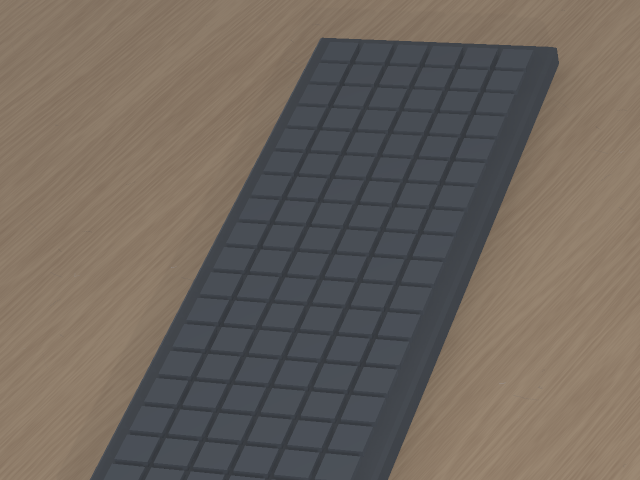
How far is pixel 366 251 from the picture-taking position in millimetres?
1318

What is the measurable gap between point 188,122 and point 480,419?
29.6cm

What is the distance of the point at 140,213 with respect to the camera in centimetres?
140.1

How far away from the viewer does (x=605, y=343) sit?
126.3 cm

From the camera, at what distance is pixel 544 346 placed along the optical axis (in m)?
1.269

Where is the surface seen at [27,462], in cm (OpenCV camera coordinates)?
(-13.4, 10.2, 126.8)

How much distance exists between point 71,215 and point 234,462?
23.5 centimetres

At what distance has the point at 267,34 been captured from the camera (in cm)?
150.9

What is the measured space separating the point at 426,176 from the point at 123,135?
0.187m

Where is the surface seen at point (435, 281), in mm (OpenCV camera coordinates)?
(54, 19, 1293)

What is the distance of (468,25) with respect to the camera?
1.482 m

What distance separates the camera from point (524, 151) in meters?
1.387

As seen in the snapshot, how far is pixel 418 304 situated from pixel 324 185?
0.110 metres

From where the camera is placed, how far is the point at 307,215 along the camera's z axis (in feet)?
4.423

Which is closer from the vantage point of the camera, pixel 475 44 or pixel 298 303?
pixel 298 303

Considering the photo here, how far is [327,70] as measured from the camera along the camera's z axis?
4.731 ft

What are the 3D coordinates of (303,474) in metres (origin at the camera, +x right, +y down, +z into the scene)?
(-0.007, 0.102, 1.204)

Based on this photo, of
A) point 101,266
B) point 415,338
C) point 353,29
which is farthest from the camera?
point 353,29

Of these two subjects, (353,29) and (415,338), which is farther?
(353,29)

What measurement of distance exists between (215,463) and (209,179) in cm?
23.4

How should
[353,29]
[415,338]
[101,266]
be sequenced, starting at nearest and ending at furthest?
[415,338], [101,266], [353,29]

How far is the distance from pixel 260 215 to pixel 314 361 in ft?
0.377

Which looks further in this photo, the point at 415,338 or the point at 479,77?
the point at 479,77
